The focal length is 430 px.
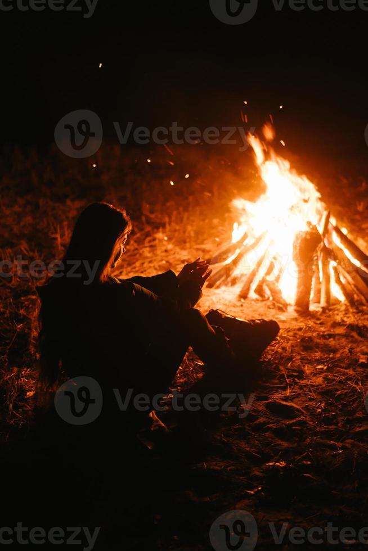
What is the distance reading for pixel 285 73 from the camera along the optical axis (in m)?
11.2

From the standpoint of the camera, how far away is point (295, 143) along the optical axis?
941 centimetres

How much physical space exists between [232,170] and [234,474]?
21.7 ft

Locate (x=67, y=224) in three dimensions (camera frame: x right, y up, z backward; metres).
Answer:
(-1.83, 0.80, -6.79)

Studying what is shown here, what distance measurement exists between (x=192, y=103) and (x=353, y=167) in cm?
473

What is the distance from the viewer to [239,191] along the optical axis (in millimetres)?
7645

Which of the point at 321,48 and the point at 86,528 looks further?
the point at 321,48

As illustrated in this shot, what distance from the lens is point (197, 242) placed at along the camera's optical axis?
630 cm

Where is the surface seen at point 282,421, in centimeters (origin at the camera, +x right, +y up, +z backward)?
(73, -108, -318)

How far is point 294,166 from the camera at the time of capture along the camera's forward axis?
823 centimetres

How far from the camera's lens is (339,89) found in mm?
10531

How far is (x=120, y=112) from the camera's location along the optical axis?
10953 millimetres

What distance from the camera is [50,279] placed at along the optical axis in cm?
277

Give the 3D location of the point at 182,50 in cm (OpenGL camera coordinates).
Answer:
(-4, 621, -1191)

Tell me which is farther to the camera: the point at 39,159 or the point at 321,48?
the point at 321,48

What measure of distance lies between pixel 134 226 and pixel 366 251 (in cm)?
339

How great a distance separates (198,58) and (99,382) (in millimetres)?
11151

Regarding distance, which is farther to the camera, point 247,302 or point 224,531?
point 247,302

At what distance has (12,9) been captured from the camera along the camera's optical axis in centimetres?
1100

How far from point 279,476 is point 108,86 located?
36.6 ft

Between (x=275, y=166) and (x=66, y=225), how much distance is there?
330cm

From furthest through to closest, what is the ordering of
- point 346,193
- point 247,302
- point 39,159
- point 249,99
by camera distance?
point 249,99 > point 39,159 > point 346,193 > point 247,302

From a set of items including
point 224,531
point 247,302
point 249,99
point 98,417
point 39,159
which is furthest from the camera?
point 249,99
